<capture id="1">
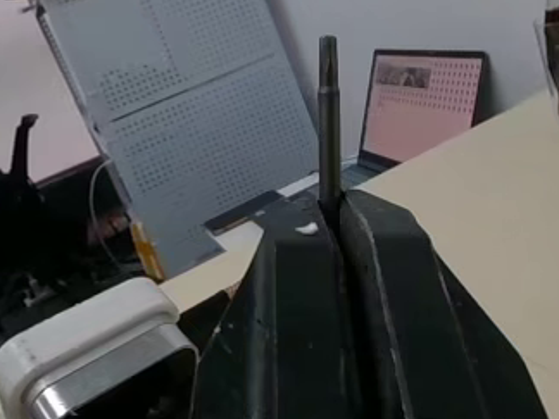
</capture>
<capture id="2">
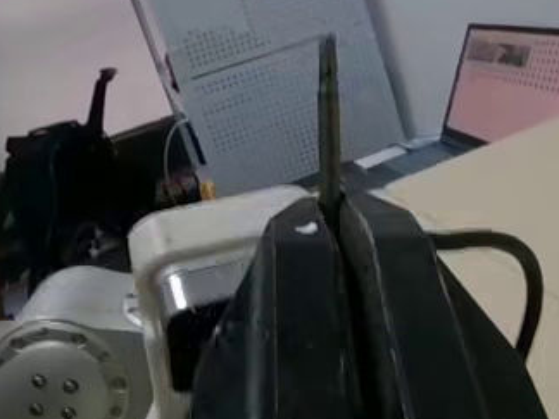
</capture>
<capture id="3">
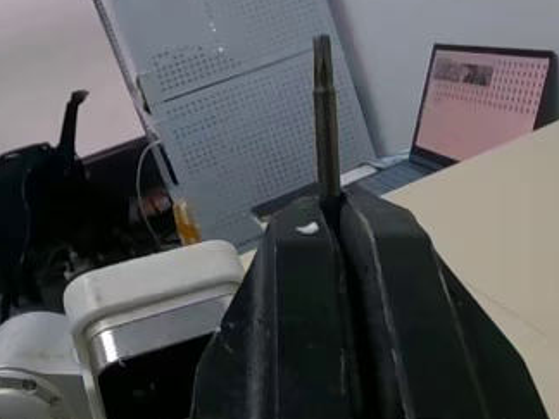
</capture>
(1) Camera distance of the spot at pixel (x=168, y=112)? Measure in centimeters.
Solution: 151.8 centimeters.
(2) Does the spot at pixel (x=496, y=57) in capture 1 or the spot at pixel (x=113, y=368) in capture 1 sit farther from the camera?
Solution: The spot at pixel (x=496, y=57) in capture 1.
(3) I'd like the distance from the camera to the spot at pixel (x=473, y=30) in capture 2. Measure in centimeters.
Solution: 117.7 centimeters.
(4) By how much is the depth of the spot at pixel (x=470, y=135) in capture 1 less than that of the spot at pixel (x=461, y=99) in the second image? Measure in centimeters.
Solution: 35.0 centimeters.
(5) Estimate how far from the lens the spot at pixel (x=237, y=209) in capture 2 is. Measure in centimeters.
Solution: 17.5 centimeters.
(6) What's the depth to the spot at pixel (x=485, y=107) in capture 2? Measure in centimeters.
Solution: 111.8 centimeters.
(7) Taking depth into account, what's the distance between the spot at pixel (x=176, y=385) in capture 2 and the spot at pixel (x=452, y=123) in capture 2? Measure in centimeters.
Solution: 111.6 centimeters.
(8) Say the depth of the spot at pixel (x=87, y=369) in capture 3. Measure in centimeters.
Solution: 17.5 centimeters.
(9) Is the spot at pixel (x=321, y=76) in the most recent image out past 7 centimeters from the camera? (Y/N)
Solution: Y.
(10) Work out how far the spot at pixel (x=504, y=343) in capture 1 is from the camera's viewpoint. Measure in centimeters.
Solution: 7.0 centimeters.
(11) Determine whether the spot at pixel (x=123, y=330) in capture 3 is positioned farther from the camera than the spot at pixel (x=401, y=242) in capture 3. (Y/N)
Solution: Y.
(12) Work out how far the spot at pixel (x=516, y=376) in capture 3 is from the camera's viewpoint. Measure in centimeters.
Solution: 6.7 centimeters.
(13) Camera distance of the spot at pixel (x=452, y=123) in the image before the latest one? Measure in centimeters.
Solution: 121.3 centimeters.
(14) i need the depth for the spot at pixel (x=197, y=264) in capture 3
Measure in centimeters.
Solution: 18.8 centimeters.
